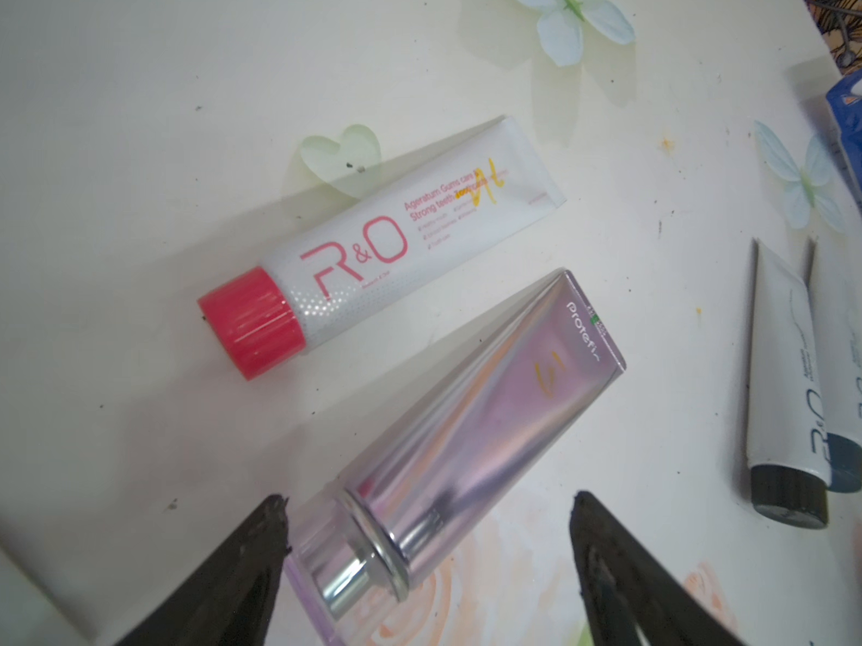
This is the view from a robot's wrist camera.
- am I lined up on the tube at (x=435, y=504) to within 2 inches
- Yes.
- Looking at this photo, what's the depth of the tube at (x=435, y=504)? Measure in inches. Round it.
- 5 inches.
